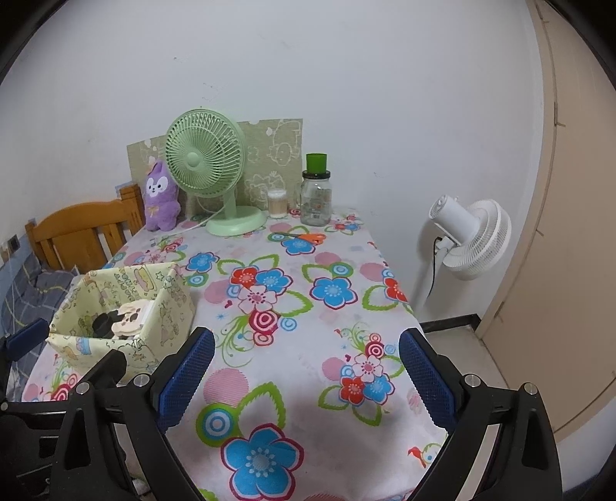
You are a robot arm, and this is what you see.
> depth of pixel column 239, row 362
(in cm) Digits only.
28.5
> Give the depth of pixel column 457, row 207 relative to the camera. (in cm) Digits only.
59.0
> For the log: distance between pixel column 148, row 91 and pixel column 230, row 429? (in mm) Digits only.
876
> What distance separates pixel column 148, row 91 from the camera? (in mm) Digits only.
470
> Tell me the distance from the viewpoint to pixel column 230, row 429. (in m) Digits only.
0.205
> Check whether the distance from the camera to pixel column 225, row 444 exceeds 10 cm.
Yes
